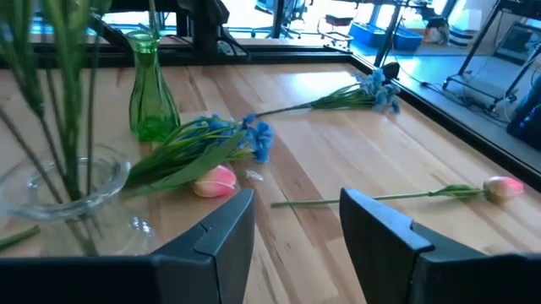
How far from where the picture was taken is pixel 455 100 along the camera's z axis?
306.4cm

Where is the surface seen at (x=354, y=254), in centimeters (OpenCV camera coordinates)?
(2.6, 3.4, 9.2)

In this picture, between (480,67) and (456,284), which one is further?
(480,67)

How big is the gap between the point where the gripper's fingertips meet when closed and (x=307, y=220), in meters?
0.192

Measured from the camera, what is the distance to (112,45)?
52.4 cm

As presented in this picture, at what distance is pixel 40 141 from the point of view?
327 mm

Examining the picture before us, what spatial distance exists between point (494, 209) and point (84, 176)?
1.438 feet

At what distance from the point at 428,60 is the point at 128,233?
467.0cm

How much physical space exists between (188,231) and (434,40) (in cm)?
550.9

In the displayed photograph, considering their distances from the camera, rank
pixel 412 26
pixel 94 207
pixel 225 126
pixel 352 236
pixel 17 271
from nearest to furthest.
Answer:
pixel 17 271 < pixel 352 236 < pixel 94 207 < pixel 225 126 < pixel 412 26

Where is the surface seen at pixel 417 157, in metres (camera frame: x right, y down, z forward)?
(0.215, 0.006, 0.418)

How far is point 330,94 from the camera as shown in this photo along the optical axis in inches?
20.13

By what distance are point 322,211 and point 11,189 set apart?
25.6cm

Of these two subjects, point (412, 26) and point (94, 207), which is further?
point (412, 26)

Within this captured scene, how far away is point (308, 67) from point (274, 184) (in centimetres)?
41.0

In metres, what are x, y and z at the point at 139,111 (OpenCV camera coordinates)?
(-0.169, -0.052, 0.339)

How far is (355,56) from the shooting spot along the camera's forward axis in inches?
28.44

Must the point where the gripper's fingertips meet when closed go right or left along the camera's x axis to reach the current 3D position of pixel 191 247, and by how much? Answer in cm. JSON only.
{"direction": "left", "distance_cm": 3.0}

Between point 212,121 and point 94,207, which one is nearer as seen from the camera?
point 94,207

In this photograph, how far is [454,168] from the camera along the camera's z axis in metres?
0.410

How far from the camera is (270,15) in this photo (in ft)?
10.357

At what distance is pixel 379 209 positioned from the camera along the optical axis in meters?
0.084

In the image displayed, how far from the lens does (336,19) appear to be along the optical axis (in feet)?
11.527

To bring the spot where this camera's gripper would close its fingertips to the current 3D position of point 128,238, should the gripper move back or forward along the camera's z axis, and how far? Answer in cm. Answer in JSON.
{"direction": "forward", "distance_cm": 4.5}

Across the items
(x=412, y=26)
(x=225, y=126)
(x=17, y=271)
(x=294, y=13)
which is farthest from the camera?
(x=412, y=26)

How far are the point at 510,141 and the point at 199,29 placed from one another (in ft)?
10.358

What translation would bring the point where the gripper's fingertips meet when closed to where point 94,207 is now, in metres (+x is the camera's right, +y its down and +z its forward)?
(-0.091, 0.005, 0.011)
